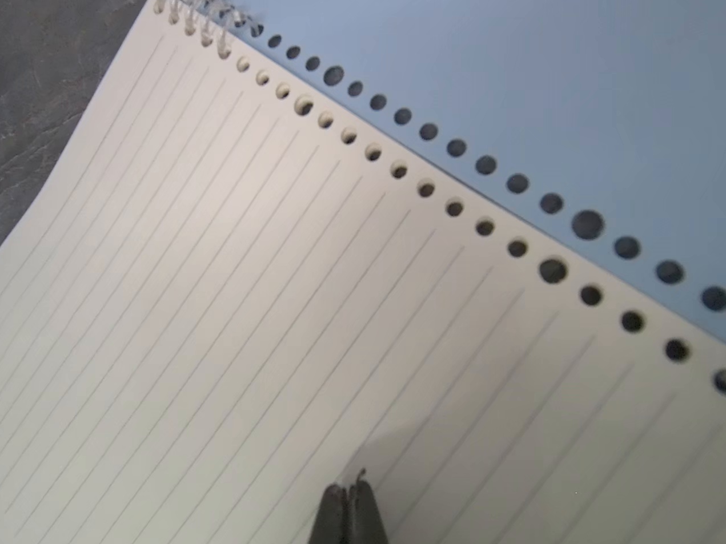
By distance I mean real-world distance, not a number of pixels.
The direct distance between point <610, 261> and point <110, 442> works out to 5.5 inches.
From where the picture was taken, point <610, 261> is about 3.4 inches away.
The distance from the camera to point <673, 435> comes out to 3.0 inches.
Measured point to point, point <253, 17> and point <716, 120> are 5.1 inches apart.
